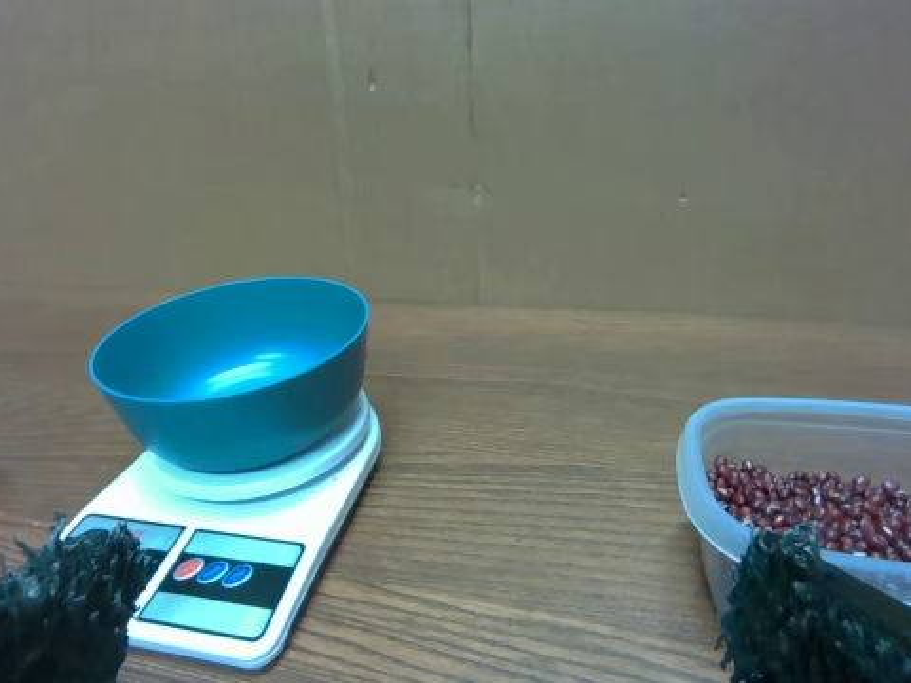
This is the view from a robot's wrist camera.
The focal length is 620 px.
<question>How far forward is the bright blue bowl seen at (226,370), measured from the fingertips along where the gripper points? Give it in inches. Round it.</question>
<answer>13in</answer>
<question>With respect to the gripper, is the bright blue bowl seen at (226,370) located on the left or on the right?</question>
<answer>left</answer>
<question>Does the red button seen at (192,566) appear on the left or right relative to the tool tip?</question>
<answer>left</answer>
<question>How should I move, left or right, to get my gripper in line with the white scale seen at (243,528)?</question>
<answer>left</answer>
<question>Robot self-check: advance 14in in gripper direction; still short of the red button seen at (192,566)? Yes or no?</question>
<answer>no</answer>
<question>Question for the scene: gripper goes 15in ahead in its facing direction — is the white scale seen at (243,528) still beyond it? Yes or no?</question>
<answer>no</answer>
